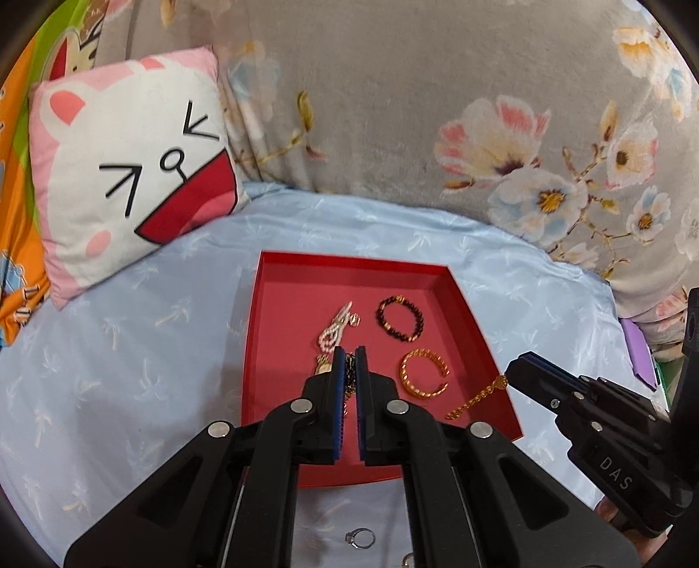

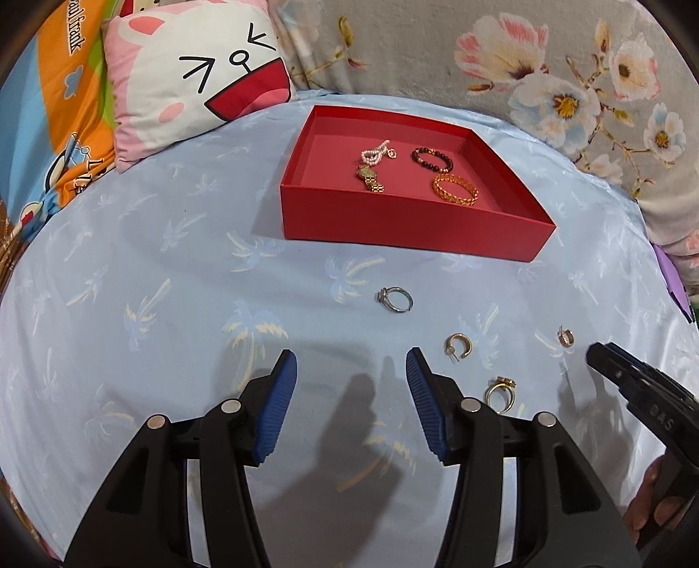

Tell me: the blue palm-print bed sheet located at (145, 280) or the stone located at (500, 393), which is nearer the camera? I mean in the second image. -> The stone
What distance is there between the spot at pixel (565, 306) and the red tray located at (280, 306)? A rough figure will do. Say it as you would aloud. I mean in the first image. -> Fifty-one centimetres
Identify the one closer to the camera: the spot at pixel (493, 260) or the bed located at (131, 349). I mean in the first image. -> The bed located at (131, 349)
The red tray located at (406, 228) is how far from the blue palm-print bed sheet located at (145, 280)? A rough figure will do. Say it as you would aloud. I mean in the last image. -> Twenty-one centimetres
